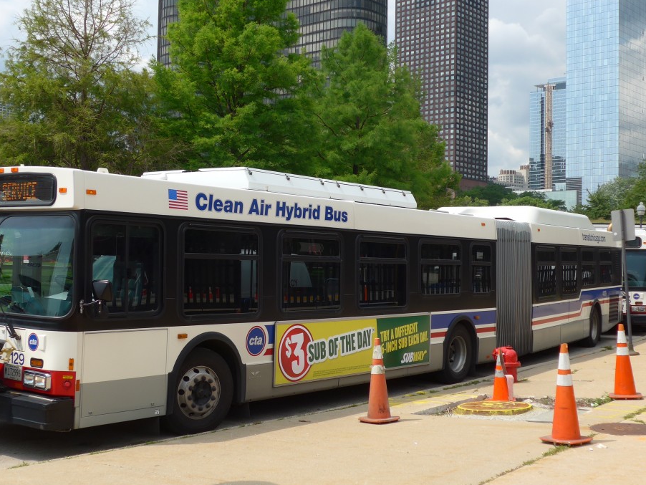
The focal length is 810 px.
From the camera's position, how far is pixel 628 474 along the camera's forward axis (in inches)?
274

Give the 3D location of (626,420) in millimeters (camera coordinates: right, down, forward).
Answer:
(3582, 2099, 9707)

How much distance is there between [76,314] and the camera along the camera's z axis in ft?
25.9

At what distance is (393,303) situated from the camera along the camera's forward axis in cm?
1249

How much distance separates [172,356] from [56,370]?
139 cm

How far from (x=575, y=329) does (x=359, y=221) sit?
8.96 m

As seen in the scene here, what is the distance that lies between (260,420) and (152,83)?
17440 millimetres

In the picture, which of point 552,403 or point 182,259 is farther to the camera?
point 552,403

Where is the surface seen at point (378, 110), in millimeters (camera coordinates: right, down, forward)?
(2008, -4778, 29561)

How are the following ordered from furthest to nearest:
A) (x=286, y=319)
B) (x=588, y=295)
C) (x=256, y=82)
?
1. (x=256, y=82)
2. (x=588, y=295)
3. (x=286, y=319)

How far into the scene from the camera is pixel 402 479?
6825 mm

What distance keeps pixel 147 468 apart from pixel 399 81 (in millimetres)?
25990

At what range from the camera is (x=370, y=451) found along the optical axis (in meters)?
8.03

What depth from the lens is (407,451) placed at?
802 centimetres

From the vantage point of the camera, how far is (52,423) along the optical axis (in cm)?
764

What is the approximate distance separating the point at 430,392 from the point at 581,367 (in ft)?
14.0

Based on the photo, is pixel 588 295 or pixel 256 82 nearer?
pixel 588 295

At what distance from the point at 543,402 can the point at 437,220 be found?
3.68 metres

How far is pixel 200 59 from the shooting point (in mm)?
24949

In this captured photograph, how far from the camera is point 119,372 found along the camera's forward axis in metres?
8.26

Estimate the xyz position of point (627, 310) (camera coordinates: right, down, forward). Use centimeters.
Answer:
(565, 126, 1524)

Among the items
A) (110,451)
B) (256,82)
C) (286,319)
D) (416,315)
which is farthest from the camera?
(256,82)
